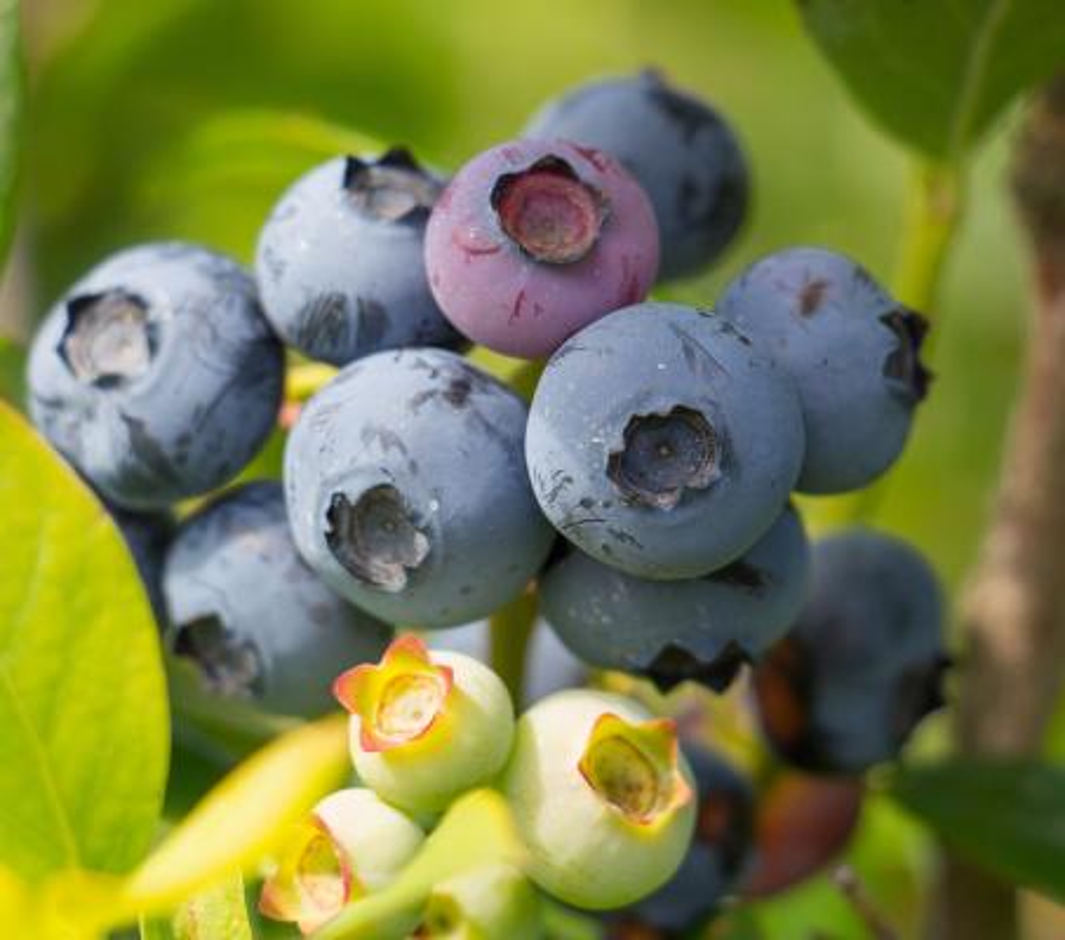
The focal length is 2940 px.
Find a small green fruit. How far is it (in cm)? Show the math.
Position in the image: (600, 797)
Edges: (572, 692), (628, 903)
Size in the image = √((628 − 572)² + (903 − 692)²) = 218 px
Physical size ≈ 1.2 cm
Distance = focal length × physical size / size in the image = 2940 × 1.2 / 218 = 16.2 cm
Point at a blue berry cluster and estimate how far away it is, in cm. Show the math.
Position in the image: (508, 468)
Edges: (50, 313), (932, 574)
Size in the image = √((932 − 50)² + (574 − 313)²) = 920 px
Physical size ≈ 5.4 cm
Distance = focal length × physical size / size in the image = 2940 × 5.4 / 920 = 17.3 cm
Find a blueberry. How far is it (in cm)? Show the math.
Position in the image: (664, 440)
Edges: (548, 367), (779, 513)
Size in the image = √((779 − 548)² + (513 − 367)²) = 273 px
Physical size ≈ 1.5 cm
Distance = focal length × physical size / size in the image = 2940 × 1.5 / 273 = 16.2 cm
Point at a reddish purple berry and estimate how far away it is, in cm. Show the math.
Position in the image: (539, 245)
Edges: (431, 285), (650, 203)
Size in the image = √((650 − 431)² + (285 − 203)²) = 234 px
Physical size ≈ 1.3 cm
Distance = focal length × physical size / size in the image = 2940 × 1.3 / 234 = 16.3 cm
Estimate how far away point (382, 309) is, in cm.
17.6
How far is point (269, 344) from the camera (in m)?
0.185
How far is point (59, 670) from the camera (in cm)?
15.6
